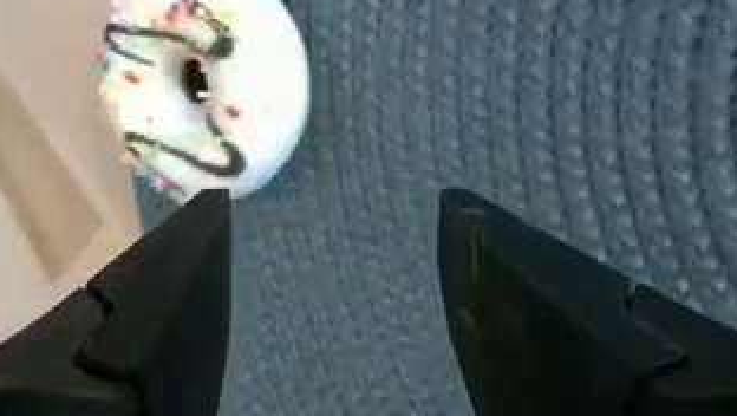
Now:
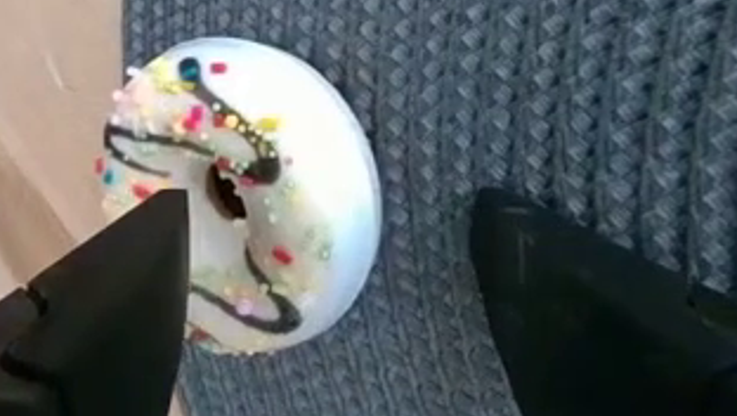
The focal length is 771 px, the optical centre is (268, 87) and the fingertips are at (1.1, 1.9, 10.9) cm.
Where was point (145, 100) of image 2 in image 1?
[137, 2]
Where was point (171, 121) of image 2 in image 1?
[156, 16]
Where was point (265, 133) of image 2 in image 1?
[224, 19]
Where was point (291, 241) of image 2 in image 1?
[240, 102]
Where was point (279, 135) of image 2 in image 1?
[234, 22]
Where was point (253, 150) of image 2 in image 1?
[215, 32]
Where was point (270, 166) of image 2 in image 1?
[226, 45]
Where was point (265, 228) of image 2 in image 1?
[221, 92]
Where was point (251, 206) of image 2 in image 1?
[211, 78]
